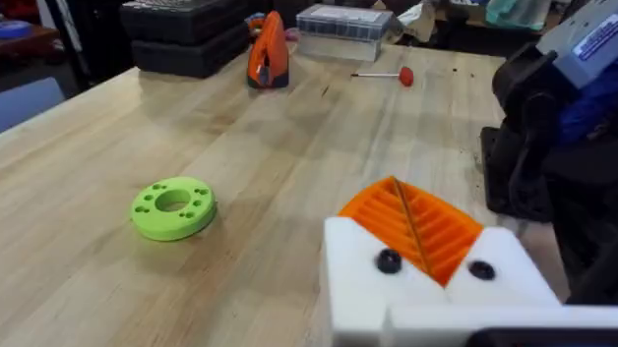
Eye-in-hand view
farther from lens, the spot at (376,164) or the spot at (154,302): The spot at (376,164)
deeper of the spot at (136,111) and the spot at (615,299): The spot at (136,111)
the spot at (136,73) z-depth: 29.3 inches
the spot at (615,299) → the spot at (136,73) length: 31.9 inches
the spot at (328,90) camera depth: 27.2 inches
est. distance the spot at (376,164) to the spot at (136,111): 16.2 inches
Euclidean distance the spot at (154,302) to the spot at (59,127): 15.7 inches
